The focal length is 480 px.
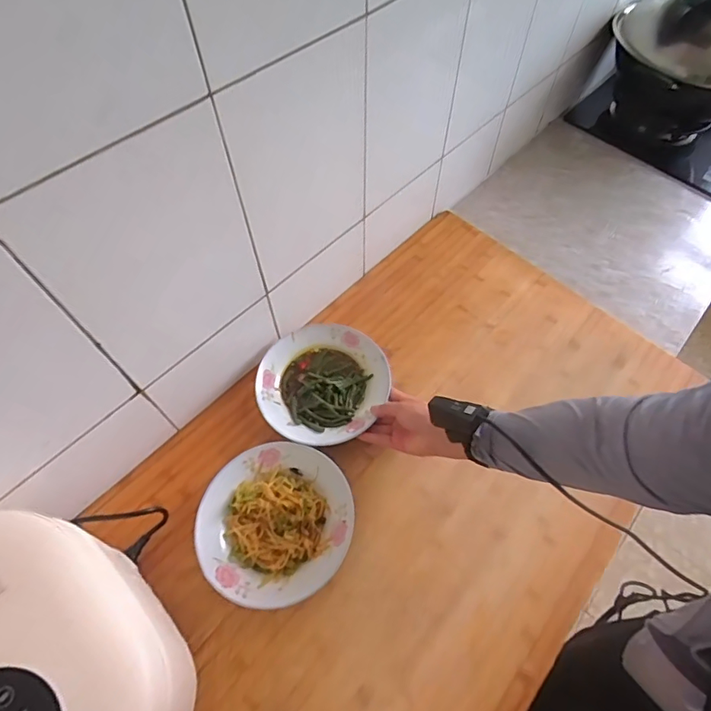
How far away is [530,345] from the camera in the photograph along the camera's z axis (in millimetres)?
809

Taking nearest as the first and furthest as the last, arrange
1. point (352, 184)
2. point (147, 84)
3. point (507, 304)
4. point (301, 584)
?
point (147, 84), point (301, 584), point (352, 184), point (507, 304)

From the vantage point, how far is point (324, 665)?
59.5 centimetres

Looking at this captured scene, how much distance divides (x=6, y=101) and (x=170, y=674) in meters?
0.506

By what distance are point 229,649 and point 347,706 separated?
0.150 metres

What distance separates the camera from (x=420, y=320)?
0.834 m

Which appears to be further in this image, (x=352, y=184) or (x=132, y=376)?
(x=352, y=184)

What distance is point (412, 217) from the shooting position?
96.6cm

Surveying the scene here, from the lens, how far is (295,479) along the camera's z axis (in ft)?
2.198

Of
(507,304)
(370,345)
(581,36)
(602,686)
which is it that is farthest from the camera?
(581,36)

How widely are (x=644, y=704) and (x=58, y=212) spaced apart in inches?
26.54

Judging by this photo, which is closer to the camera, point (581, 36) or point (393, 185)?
point (393, 185)

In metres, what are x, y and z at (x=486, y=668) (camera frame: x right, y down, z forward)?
(0.158, 0.369, 0.589)

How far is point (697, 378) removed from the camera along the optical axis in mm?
780

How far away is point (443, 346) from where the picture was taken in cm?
80.3

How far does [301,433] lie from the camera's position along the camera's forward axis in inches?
27.42

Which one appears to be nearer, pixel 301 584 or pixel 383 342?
pixel 301 584

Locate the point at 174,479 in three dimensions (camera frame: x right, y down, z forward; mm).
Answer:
(-249, 171, 710)

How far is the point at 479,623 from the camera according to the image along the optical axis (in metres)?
0.611

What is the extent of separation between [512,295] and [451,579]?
488 millimetres

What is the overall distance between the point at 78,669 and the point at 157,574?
0.202 meters

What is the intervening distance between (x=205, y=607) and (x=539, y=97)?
45.75 inches

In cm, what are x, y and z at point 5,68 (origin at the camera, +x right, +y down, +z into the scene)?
(-25.6, -21.2, 36.1)
